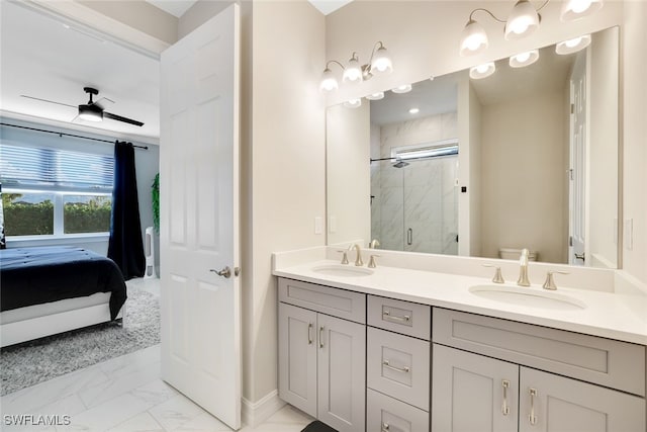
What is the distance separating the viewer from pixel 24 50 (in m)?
2.52

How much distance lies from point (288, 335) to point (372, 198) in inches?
42.0

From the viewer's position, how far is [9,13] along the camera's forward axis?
204cm

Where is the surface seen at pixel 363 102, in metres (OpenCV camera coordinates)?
(0.28, -0.80, 2.07)

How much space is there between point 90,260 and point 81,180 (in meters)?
2.74

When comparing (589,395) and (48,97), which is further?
(48,97)

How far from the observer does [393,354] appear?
4.34 ft

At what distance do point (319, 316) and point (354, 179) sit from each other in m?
1.04

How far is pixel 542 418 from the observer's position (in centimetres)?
100

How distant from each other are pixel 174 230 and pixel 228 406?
1.11 m

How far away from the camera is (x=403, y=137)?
6.37 ft

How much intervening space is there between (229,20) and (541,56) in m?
1.60

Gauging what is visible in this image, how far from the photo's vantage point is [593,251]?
133cm

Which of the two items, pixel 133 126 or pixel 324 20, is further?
pixel 133 126

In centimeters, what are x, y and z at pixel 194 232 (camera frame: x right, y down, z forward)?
(-79, 10, 180)

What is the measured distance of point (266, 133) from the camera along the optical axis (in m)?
1.73

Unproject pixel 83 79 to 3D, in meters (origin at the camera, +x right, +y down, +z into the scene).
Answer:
(-2.53, -1.44, 3.09)

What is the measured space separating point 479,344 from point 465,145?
1099 mm

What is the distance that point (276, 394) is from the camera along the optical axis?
1799 millimetres

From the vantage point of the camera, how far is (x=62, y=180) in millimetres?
4691

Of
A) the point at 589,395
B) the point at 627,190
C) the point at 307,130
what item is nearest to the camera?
the point at 589,395

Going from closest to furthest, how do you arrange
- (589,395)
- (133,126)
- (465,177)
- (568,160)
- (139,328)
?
(589,395) < (568,160) < (465,177) < (139,328) < (133,126)
